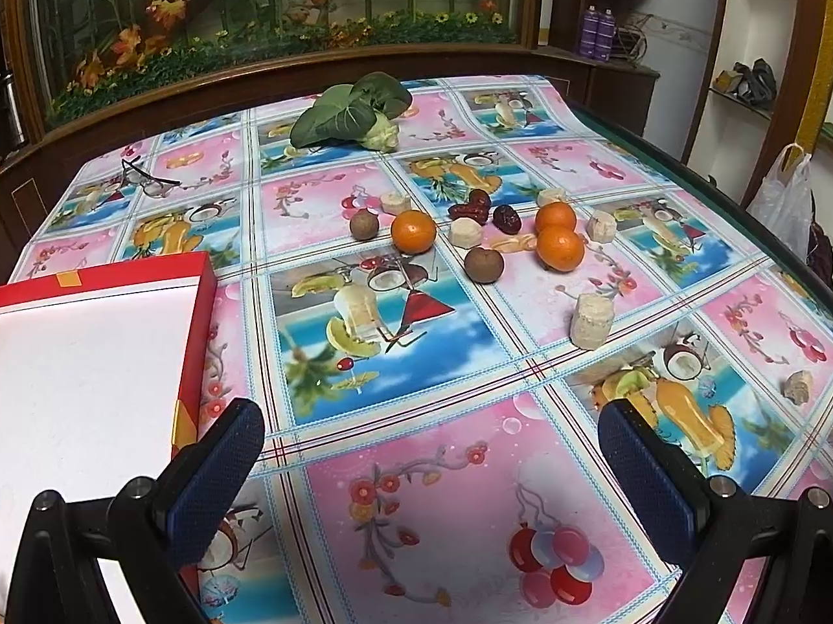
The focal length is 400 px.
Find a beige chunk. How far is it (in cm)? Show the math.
Pixel: (593, 316)
Edges: (584, 349), (599, 295)
Apparent size = √((599 - 584)² + (349 - 295)²) = 56 px
Physical size ≈ 3.2 cm
Depth = focal length · physical size / apparent size = 400 · 3.2 / 56 = 22.9 cm
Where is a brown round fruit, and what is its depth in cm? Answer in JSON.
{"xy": [485, 266], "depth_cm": 24.9}
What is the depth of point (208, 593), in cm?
11.0
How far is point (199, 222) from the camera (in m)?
0.310
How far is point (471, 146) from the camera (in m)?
0.434
